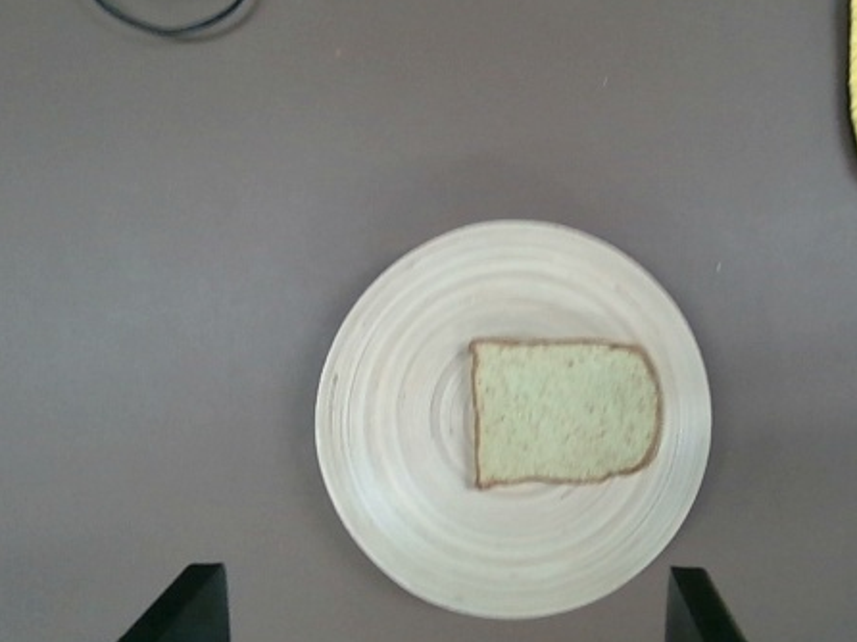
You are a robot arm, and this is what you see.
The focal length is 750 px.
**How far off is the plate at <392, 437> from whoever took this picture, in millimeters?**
587 mm

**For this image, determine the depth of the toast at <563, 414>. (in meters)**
0.579 m

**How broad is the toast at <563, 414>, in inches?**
5.7 in

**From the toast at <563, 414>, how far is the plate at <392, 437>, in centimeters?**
13.5 cm

